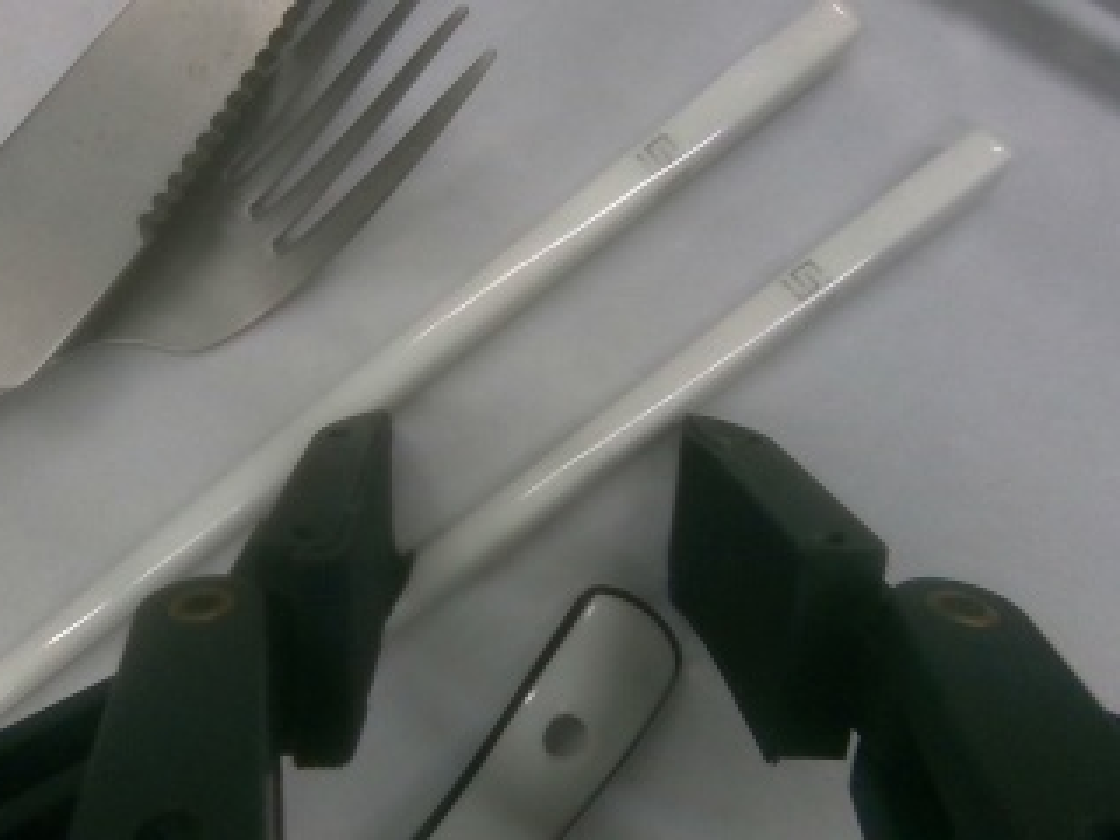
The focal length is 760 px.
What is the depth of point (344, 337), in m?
0.110
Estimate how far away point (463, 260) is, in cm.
10.9
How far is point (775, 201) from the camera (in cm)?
10.8
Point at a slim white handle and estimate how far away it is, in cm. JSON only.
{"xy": [911, 211], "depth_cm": 10.8}
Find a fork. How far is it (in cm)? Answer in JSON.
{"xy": [236, 246], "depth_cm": 10.8}
